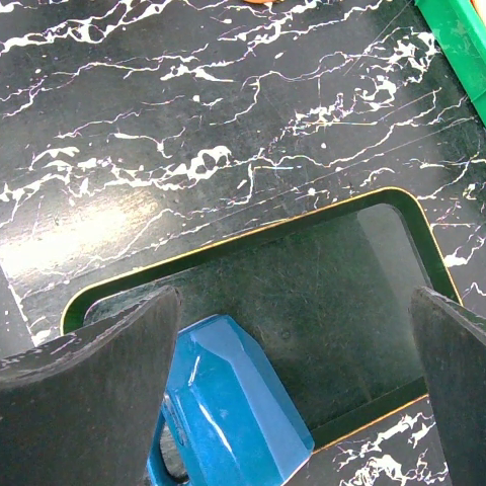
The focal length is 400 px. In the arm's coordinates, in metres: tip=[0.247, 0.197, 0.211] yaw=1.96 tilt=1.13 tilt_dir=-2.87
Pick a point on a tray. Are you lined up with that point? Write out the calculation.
Tray: pixel (320, 282)
Going straight down, the gripper lands at: (246, 325)
Gap right in the picture ≈ 0.065 m
Gap up in the picture ≈ 0.037 m
Picture right, in the arm's axes = (cos(yaw), sin(yaw)) = (cos(1.96), sin(1.96)) = (-0.379, 0.925)
Picture up, in the arm's axes = (-sin(yaw), cos(yaw)) = (-0.925, -0.379)
Move = gap right × picture right + gap up × picture up = 0.065 × (-0.379, 0.925) + 0.037 × (-0.925, -0.379) = (-0.059, 0.046) m
New position = tip + move = (0.247, 0.197) + (-0.059, 0.046) = (0.188, 0.243) m
Length of the move = √((-0.059)² + 0.046²) = 0.075 m
Lined up (within 0.02 m)? 0.075 ≥ 0.02, so no
